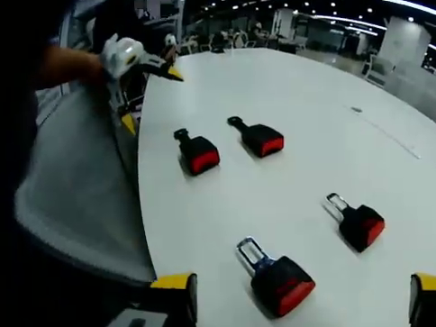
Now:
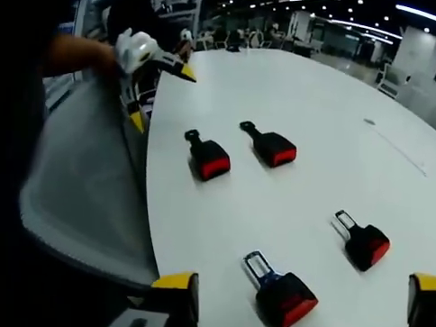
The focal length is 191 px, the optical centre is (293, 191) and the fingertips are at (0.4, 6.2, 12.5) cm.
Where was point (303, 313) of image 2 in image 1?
[300, 297]
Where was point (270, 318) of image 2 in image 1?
[267, 304]
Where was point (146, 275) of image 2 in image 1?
[142, 271]
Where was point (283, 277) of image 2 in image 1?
[277, 261]
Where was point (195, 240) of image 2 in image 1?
[188, 233]
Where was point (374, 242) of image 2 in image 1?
[368, 222]
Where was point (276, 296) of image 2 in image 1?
[271, 282]
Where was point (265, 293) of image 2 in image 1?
[260, 279]
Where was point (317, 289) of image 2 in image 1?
[313, 272]
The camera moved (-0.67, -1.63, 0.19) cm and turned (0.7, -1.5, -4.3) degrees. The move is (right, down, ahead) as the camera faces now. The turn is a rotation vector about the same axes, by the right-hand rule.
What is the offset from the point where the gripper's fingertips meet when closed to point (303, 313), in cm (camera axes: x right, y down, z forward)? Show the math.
Match in image 1: (300, 297)
Lens distortion: too large to triangulate
Estimated depth ≈ 15.7 cm
Right of the camera ≈ 0.9 cm
Down from the camera ≈ 11.6 cm
From the fingertips = (right, down, depth) - fingertips = (0.9, 11.6, 15.7) - (0.4, 6.2, 12.5) = (0.5, 5.4, 3.2) cm
Is that point where the fingertips would close? no
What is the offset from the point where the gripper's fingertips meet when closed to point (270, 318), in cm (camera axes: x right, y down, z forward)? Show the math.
Match in image 1: (267, 304)
Lens distortion: too large to triangulate
Estimated depth ≈ 15.8 cm
Right of the camera ≈ -2.2 cm
Down from the camera ≈ 12.5 cm
From the fingertips = (right, down, depth) - fingertips = (-2.2, 12.5, 15.8) - (0.4, 6.2, 12.5) = (-2.6, 6.3, 3.3) cm
Is that point where the fingertips would close? no
